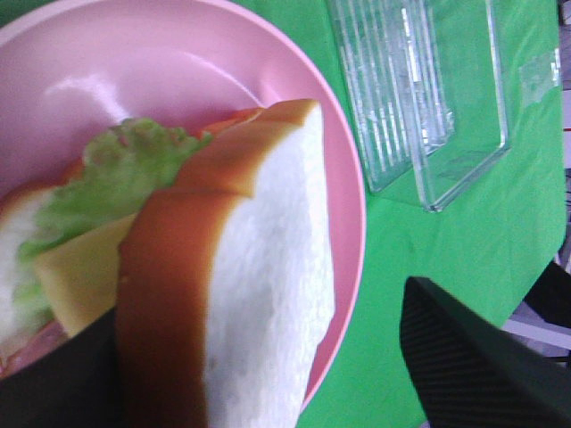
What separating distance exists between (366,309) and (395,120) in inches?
5.34

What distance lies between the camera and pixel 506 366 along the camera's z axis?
0.076 m

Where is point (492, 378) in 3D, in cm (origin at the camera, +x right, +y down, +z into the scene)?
(3.5, 3.1, 7.5)

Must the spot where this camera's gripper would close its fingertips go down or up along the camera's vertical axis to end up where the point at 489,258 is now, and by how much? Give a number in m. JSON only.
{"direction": "down", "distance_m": 0.033}

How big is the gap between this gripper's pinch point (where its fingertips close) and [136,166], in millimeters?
77

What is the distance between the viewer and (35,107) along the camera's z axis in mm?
152

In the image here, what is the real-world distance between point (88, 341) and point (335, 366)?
0.234m

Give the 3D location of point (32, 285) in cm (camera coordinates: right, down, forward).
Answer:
(-7.9, 2.9, 13.9)

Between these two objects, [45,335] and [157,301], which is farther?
[45,335]

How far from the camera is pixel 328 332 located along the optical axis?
242 mm

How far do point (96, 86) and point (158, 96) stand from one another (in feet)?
0.086

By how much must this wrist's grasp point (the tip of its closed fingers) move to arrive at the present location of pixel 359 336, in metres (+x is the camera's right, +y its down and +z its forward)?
(0.052, 0.067, 0.186)

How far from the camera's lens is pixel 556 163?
57.8 cm

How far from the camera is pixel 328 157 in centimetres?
24.3

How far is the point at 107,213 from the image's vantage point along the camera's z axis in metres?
0.151

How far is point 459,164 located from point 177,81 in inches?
8.73

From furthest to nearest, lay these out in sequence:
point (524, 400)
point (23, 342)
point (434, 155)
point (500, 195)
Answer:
point (500, 195)
point (434, 155)
point (23, 342)
point (524, 400)

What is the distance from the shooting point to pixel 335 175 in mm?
247

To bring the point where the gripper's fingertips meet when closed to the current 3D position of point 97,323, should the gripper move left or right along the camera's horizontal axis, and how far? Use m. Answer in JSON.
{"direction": "left", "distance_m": 0.039}

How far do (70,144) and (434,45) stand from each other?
288 millimetres

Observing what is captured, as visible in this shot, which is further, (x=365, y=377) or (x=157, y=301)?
(x=365, y=377)

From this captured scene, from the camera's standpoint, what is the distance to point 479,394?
80 millimetres

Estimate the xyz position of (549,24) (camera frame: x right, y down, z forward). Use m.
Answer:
(0.315, -0.202, 0.528)

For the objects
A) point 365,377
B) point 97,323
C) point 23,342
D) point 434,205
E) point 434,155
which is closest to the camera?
point 97,323

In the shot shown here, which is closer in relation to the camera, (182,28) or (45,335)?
(45,335)

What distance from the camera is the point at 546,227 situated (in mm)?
565

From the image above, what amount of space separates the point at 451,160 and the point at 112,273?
0.266m
